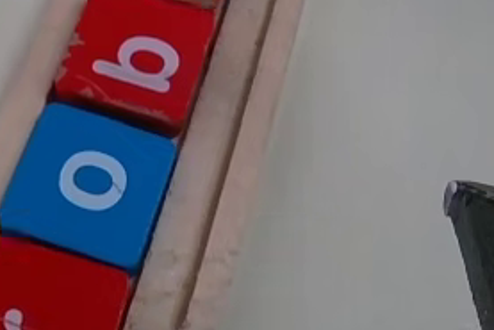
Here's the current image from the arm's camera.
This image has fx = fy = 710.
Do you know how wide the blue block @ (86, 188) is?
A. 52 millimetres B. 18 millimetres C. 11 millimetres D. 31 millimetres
D
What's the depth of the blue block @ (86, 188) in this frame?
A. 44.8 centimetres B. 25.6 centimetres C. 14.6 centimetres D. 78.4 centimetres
C
